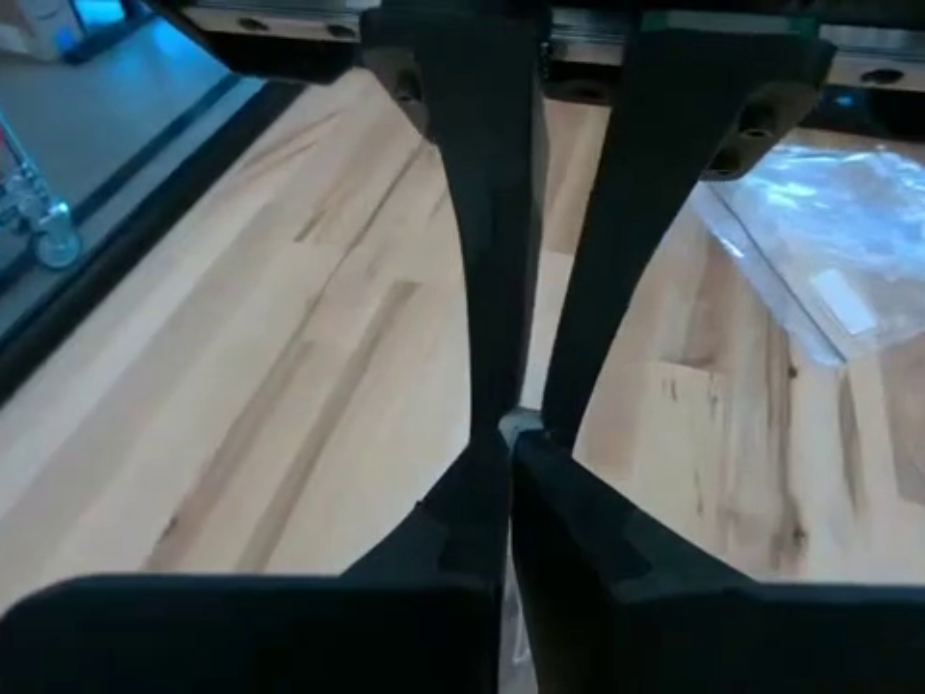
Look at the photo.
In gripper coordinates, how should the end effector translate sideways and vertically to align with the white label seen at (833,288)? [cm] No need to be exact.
right: 24 / down: 4

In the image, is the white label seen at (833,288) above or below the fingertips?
above

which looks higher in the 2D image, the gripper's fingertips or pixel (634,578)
the gripper's fingertips

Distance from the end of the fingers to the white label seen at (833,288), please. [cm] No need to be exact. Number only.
39

